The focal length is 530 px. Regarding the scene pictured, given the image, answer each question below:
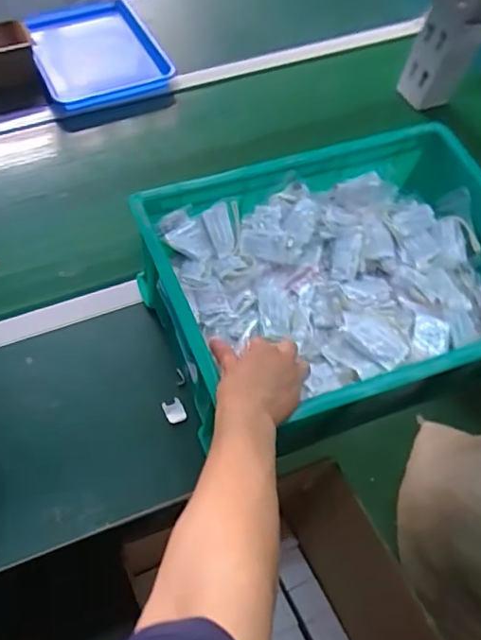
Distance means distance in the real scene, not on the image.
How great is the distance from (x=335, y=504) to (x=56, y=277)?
0.802m

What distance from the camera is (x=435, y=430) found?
1.600m

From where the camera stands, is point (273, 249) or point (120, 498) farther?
point (273, 249)

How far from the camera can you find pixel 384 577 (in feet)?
3.772

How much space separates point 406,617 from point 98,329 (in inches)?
35.38

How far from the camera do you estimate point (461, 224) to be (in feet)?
2.777

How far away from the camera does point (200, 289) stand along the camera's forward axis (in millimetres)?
735

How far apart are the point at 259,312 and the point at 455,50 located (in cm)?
74.2

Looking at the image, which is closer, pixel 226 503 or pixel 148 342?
pixel 226 503

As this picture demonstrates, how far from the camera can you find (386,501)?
1.512 metres

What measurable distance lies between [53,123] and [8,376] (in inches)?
23.15

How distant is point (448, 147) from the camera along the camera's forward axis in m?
0.811

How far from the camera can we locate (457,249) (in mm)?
840

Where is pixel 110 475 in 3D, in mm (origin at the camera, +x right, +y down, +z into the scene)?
(-171, 205, 665)

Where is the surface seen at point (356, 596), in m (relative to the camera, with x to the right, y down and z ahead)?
(0.250, 0.612, 1.162)

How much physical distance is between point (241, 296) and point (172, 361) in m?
0.139

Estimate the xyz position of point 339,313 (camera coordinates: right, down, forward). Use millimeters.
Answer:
(134, -5, 779)

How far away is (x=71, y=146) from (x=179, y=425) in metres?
0.682

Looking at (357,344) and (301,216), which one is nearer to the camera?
(357,344)

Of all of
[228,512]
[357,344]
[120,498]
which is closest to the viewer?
[228,512]

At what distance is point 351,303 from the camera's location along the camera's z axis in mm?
767

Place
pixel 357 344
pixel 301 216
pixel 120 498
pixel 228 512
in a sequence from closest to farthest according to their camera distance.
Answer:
pixel 228 512 < pixel 120 498 < pixel 357 344 < pixel 301 216

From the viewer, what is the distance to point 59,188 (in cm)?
96.8
